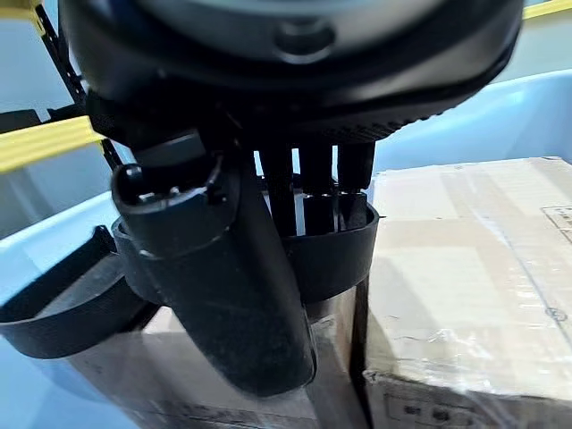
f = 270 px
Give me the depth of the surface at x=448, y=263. About 17.7cm.
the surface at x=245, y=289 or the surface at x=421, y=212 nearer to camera The surface at x=245, y=289.
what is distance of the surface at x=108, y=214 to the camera About 33.4cm.
